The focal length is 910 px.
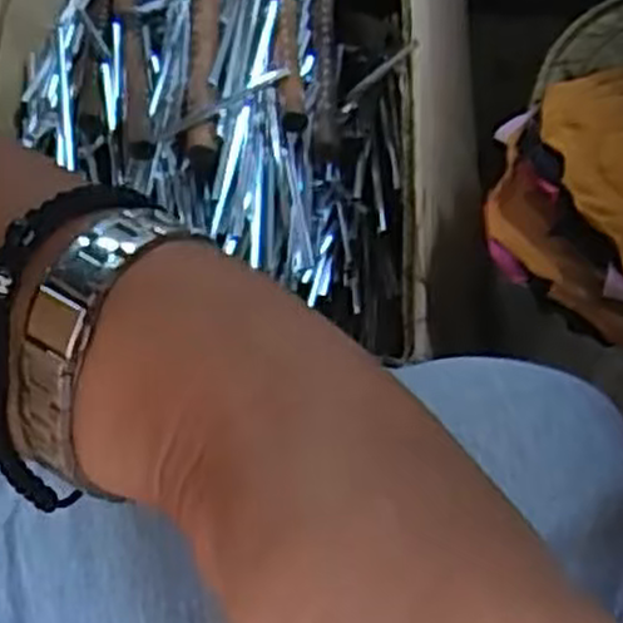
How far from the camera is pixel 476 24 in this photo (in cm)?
109.3

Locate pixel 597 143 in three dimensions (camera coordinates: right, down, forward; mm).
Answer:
(155, -88, 516)

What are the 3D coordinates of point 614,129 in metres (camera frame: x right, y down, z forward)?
(0.167, -0.096, 0.523)

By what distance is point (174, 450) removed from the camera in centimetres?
17.1

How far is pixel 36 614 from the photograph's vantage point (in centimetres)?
30.5

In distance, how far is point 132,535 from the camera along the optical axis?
12.69 inches

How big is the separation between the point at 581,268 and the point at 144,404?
356 millimetres

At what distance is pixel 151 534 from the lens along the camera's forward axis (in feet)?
1.06

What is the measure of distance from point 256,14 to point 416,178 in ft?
0.61

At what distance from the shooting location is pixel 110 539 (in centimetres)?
32.2

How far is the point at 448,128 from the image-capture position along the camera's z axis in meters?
0.66

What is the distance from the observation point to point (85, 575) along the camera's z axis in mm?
314

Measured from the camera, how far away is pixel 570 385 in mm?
370

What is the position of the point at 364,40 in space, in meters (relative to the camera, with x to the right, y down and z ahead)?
(0.037, -0.184, 0.675)
